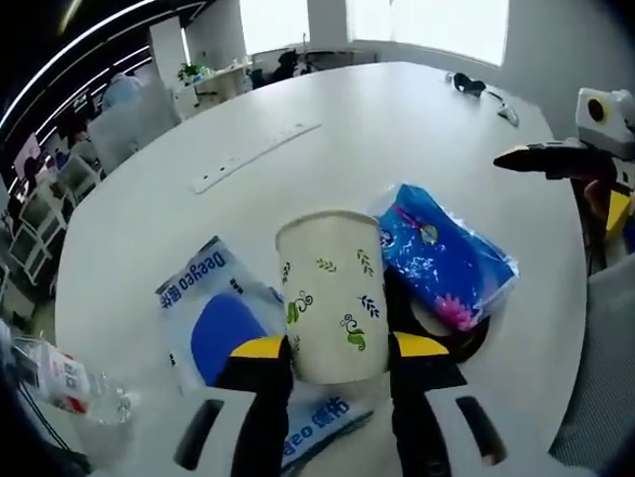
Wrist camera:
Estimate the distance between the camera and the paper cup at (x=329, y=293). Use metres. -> 0.099 meters
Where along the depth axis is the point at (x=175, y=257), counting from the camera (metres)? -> 0.253 meters
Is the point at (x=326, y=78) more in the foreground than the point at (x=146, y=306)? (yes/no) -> no
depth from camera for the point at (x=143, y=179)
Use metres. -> 0.426 meters
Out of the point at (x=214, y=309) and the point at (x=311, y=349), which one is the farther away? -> the point at (x=214, y=309)
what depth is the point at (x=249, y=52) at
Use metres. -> 2.940 meters
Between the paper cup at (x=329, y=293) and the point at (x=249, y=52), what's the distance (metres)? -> 4.537 meters
